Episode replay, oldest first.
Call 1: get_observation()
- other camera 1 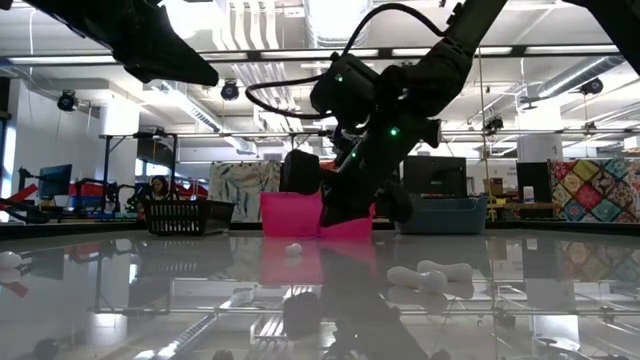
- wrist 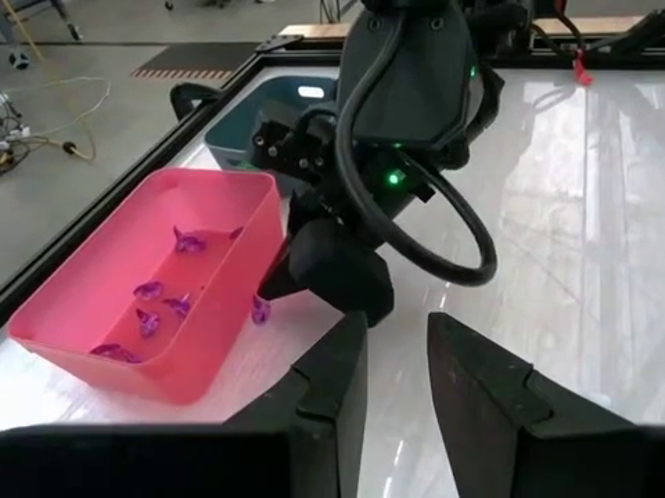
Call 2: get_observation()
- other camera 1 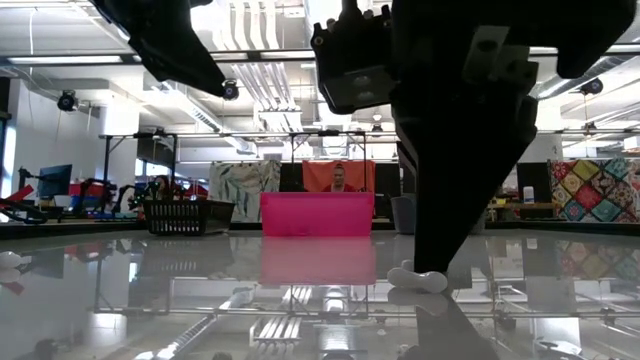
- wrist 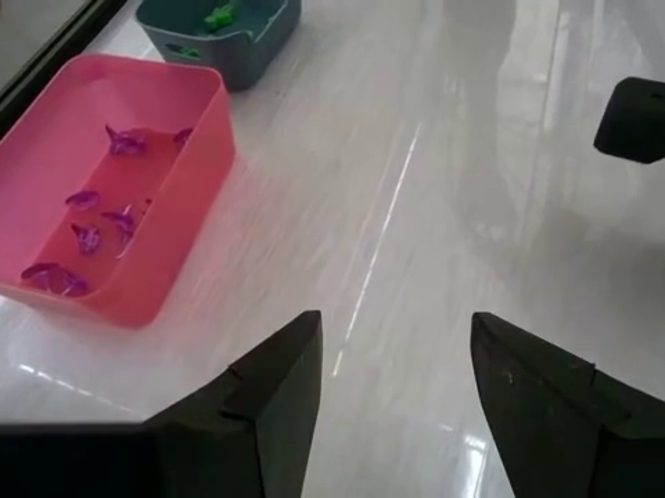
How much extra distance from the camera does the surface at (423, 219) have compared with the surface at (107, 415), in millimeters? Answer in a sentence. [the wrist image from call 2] Along the optical axis, the surface at (423, 219) is offset behind the surface at (107, 415) by 48 mm.
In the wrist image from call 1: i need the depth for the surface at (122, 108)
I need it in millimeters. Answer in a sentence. Seen from the camera, the surface at (122, 108) lies at a depth of 2800 mm.
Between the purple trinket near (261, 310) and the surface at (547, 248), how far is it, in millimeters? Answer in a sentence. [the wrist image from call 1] The Euclidean distance from the surface at (547, 248) to the purple trinket near (261, 310) measures 233 mm.
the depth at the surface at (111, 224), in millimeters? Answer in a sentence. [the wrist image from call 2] The surface at (111, 224) appears at a camera distance of 339 mm.
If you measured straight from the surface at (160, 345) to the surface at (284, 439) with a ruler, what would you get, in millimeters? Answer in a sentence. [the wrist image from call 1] Measured in 3D, the distance from the surface at (160, 345) to the surface at (284, 439) is 341 mm.
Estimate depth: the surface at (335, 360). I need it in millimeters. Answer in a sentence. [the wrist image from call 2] The distance between the lens and the surface at (335, 360) is 275 mm.
